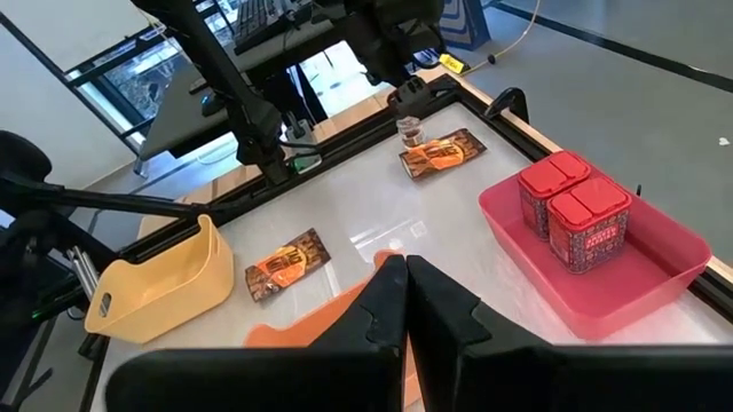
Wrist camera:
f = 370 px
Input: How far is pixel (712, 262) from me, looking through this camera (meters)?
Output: 0.35 meters
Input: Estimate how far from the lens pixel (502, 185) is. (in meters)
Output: 0.44 meters
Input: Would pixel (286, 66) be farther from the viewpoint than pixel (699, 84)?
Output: no
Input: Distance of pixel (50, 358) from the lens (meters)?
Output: 2.03 meters
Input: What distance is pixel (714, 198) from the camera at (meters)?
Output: 1.31 meters
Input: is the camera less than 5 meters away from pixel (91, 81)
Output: yes
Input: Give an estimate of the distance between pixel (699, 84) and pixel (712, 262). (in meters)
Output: 1.88 meters
